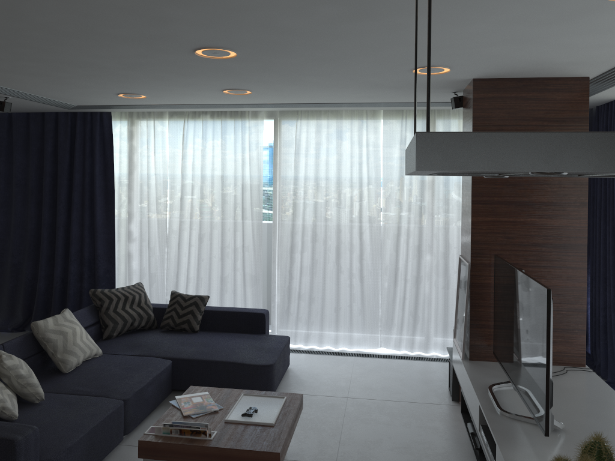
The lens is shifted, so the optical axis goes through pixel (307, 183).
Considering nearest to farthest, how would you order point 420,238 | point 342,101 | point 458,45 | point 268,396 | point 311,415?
point 458,45, point 268,396, point 311,415, point 342,101, point 420,238

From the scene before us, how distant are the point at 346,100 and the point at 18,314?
4567 mm

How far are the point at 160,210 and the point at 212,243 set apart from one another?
712mm

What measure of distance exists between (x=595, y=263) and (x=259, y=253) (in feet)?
11.1

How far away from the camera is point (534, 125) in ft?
12.4

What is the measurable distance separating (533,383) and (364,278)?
2939mm

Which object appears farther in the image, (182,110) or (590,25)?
(182,110)

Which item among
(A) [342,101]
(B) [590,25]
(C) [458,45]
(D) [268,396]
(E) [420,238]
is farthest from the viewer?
(E) [420,238]

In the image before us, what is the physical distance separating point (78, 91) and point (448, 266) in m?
3.94

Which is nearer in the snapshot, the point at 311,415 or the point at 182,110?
the point at 311,415

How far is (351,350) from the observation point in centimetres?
563

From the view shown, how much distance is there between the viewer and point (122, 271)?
6117 millimetres

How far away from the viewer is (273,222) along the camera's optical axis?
591 cm

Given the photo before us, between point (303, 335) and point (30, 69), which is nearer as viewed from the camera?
point (30, 69)

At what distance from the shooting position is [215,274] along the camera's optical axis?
19.5ft

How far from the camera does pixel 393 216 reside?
5635 millimetres

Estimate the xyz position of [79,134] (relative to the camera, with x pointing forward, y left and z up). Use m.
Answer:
(6.07, 2.61, 0.55)

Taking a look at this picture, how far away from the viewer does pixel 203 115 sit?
19.4 ft

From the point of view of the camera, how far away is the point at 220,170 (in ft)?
19.5

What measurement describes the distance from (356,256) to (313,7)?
3718mm

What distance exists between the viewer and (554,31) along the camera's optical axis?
2.65m

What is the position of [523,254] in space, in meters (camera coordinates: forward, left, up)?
(3.79, -1.54, -0.51)

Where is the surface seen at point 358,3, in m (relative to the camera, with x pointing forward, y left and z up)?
(2.28, -0.22, 0.77)
